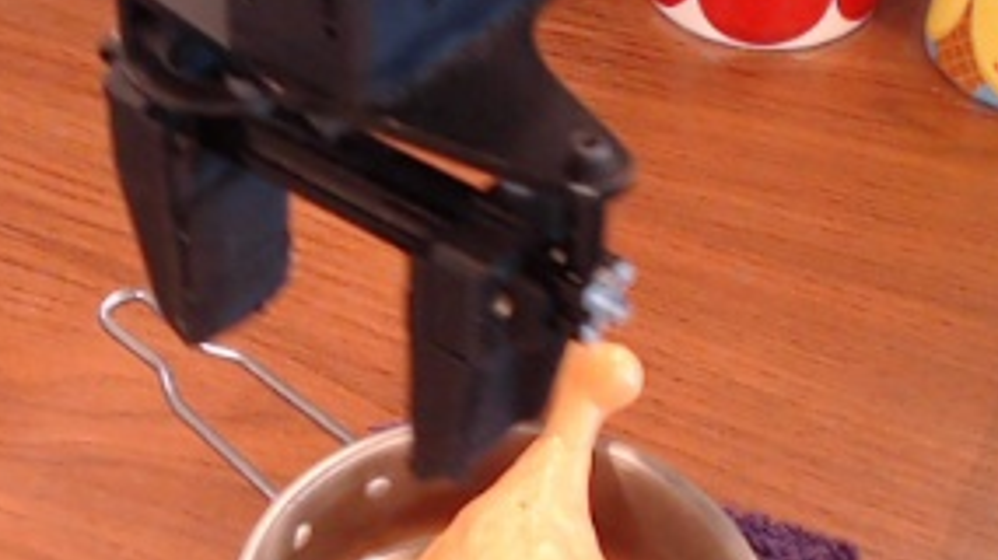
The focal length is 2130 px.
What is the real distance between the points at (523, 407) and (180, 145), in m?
0.069
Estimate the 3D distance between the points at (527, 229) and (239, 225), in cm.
7.4
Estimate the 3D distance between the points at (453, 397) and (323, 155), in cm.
4.2
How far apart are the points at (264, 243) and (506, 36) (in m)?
0.071
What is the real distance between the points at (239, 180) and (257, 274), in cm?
2.2
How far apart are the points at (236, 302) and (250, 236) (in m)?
0.013
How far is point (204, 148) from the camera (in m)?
0.342
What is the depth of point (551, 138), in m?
0.292
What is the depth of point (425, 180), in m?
0.316
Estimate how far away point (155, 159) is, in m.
0.337
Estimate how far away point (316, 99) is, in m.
0.303
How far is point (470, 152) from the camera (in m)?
0.292
